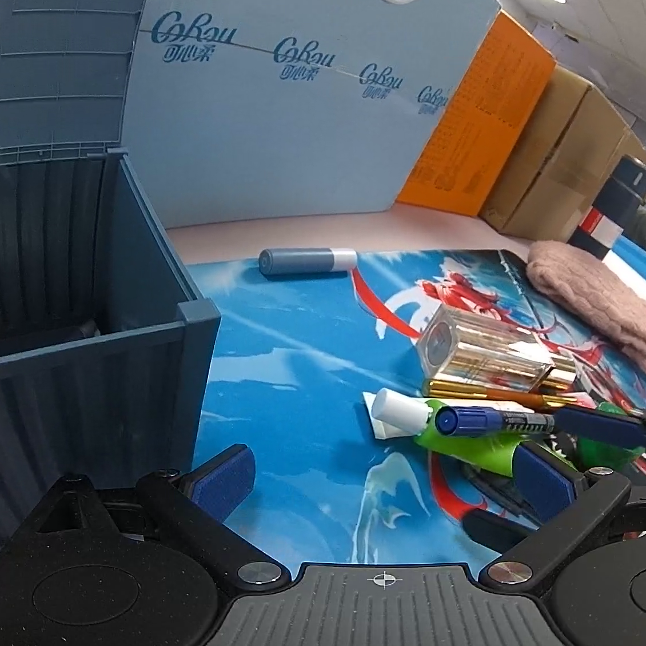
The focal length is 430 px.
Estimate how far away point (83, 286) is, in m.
0.16
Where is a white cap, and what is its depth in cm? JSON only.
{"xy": [406, 413], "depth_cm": 20.2}
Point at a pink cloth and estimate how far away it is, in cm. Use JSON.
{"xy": [564, 273], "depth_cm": 49.0}
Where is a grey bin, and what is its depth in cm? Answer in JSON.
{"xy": [56, 273], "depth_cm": 14.5}
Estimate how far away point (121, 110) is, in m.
0.13
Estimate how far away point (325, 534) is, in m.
0.16
